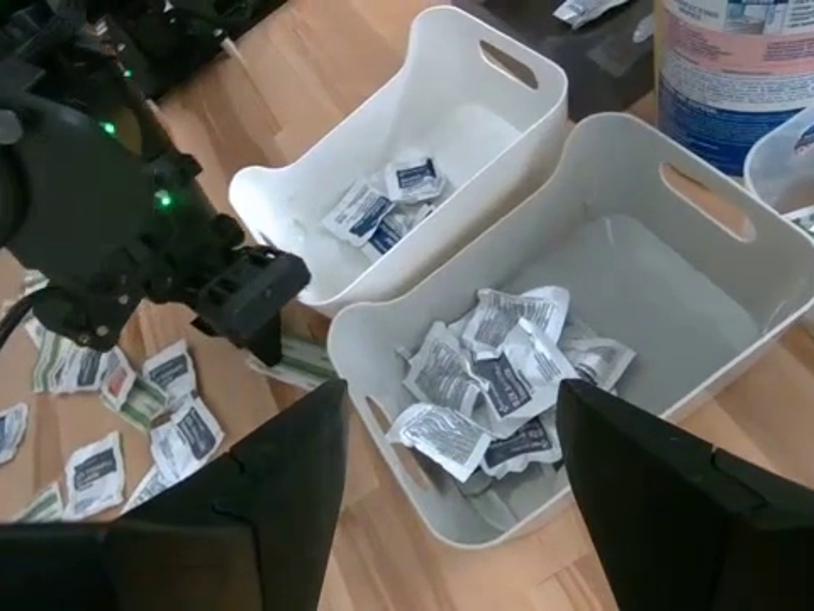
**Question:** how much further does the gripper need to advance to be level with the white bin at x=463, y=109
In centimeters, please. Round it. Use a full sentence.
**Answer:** The axial distance from the jaws to the white bin at x=463, y=109 is 33 cm.

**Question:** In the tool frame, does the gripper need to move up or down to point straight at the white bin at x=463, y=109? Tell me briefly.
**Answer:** Move the gripper up.

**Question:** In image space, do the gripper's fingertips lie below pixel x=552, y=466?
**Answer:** No.

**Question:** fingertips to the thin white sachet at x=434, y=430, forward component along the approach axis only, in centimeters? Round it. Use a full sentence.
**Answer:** Ignoring sideways offset, the thin white sachet at x=434, y=430 is ahead of the fingertips along the gripper's axis by 15 cm.

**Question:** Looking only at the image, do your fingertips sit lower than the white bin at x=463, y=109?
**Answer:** Yes.

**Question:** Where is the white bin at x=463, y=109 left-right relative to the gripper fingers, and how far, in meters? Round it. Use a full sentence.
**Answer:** I need to move sideways to line up with the white bin at x=463, y=109, and the move is 0.03 m to the right.

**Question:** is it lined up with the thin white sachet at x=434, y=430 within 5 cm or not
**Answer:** no

